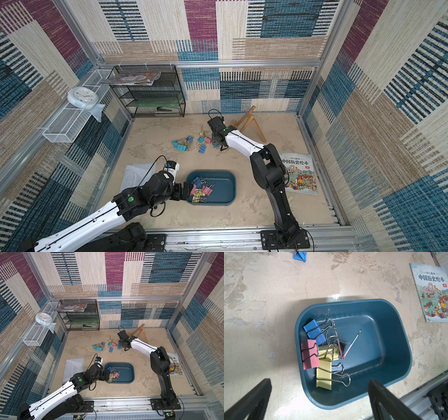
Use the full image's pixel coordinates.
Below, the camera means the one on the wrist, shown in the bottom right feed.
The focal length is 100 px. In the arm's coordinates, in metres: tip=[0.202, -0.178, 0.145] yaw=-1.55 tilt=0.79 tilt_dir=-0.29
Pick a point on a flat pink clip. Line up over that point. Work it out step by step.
Flat pink clip: at (310, 354)
Where the gripper would land: (305, 370)
Offset right in the picture ≈ 0.008 m
Offset up in the picture ≈ 0.026 m
Picture right, in the arm's axes = (cos(yaw), sin(yaw)) = (cos(-1.55), sin(-1.55)) = (0.021, -1.000)
Picture up, in the arm's axes = (-sin(yaw), cos(yaw)) = (1.000, 0.021)
Move = offset right × picture right + offset up × picture up = 0.008 × (0.021, -1.000) + 0.026 × (1.000, 0.021) = (0.026, -0.007) m
New position = tip + move = (0.202, -0.178) + (0.026, -0.007) = (0.228, -0.185) m
Distance to move = √(0.026² + (-0.007)²) = 0.027 m
Lined up to begin with (within 0.02 m)? 0.027 ≥ 0.02, so no
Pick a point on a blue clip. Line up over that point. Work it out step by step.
Blue clip: at (314, 331)
Where the gripper would land: (305, 370)
Offset right in the picture ≈ 0.019 m
Offset up in the picture ≈ 0.070 m
Picture right, in the arm's axes = (cos(yaw), sin(yaw)) = (cos(-1.55), sin(-1.55)) = (0.021, -1.000)
Picture up, in the arm's axes = (-sin(yaw), cos(yaw)) = (1.000, 0.021)
Move = offset right × picture right + offset up × picture up = 0.019 × (0.021, -1.000) + 0.070 × (1.000, 0.021) = (0.070, -0.018) m
New position = tip + move = (0.202, -0.178) + (0.070, -0.018) = (0.272, -0.196) m
Distance to move = √(0.070² + (-0.018)²) = 0.072 m
Lined up to begin with (within 0.02 m)? 0.072 ≥ 0.02, so no
